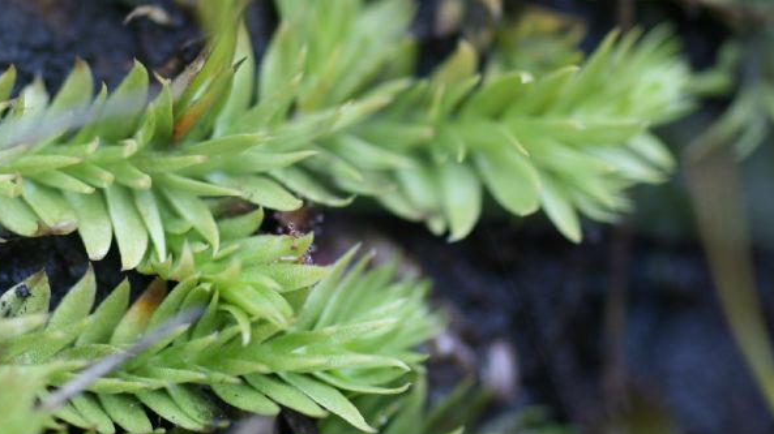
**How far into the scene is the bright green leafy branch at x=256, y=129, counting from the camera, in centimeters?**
9.9

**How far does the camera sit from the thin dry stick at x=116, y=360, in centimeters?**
8.5

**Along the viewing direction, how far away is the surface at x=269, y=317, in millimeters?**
89

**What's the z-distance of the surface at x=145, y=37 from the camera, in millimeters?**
105

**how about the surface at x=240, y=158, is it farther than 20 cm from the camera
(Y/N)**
N.

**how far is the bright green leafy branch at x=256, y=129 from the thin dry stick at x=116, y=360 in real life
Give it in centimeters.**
2.0

